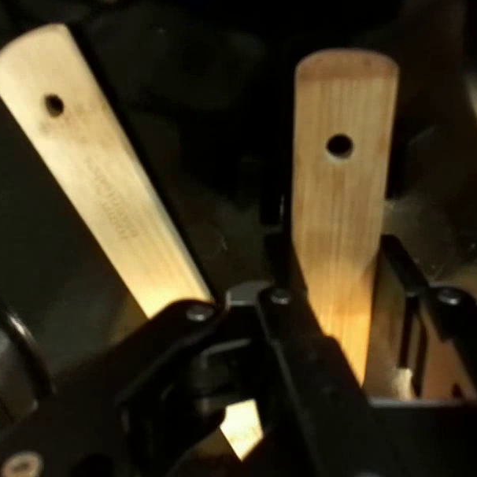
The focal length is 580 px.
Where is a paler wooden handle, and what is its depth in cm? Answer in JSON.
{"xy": [345, 78], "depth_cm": 14.4}
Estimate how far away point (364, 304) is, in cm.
16.9
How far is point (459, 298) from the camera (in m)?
0.128
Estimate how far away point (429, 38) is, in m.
0.178
